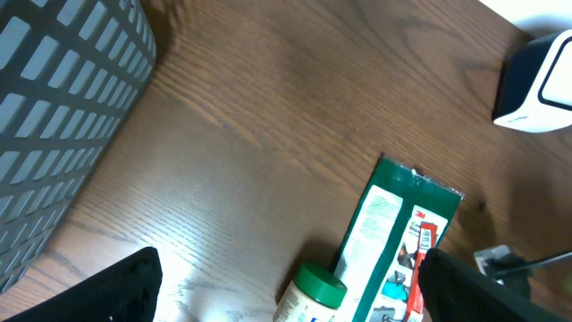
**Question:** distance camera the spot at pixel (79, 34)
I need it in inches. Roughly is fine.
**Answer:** 7 inches

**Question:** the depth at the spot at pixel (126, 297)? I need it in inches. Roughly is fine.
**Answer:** 3 inches

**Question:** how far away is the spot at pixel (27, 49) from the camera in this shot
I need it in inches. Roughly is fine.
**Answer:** 6 inches

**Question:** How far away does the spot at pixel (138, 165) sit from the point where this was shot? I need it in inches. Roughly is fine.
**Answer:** 14 inches

